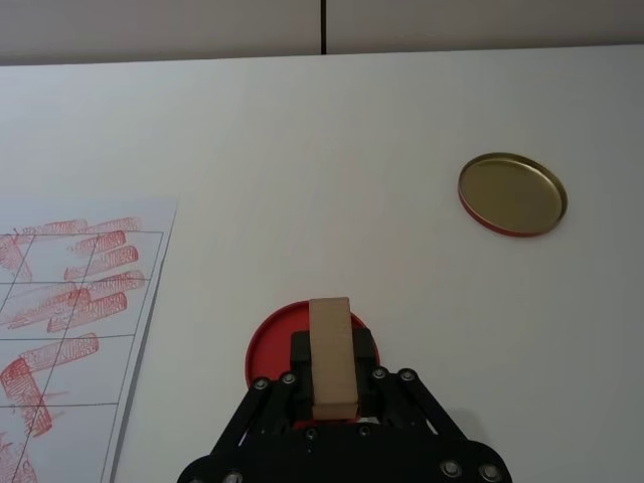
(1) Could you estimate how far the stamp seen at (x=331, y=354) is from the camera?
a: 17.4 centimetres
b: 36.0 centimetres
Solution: a: 17.4 centimetres
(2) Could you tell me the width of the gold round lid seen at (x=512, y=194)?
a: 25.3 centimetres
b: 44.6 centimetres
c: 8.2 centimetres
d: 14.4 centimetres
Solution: c: 8.2 centimetres
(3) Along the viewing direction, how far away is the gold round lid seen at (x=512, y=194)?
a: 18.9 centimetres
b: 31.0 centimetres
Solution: b: 31.0 centimetres
